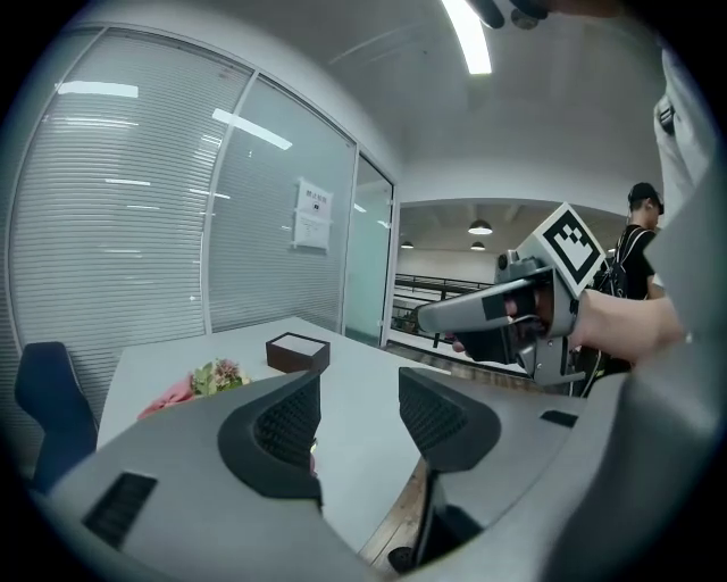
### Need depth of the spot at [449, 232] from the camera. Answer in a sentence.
I'd estimate 3.68 meters.

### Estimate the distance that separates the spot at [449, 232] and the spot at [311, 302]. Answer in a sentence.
It comes to 3.68 meters.

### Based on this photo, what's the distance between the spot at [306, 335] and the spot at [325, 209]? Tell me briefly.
Close to 0.98 meters.

